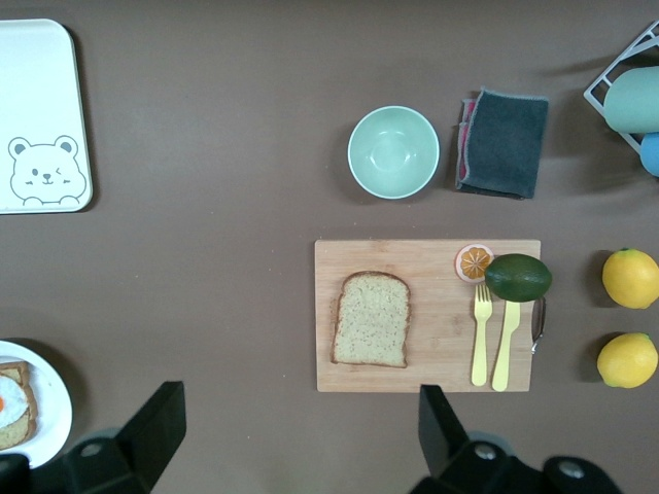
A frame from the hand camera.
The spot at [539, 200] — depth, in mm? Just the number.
578
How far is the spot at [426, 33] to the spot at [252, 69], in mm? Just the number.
249
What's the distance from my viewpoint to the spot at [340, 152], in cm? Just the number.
57.8
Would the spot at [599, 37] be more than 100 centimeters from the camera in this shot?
nope
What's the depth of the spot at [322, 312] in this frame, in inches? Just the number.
23.7
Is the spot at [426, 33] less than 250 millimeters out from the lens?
nope
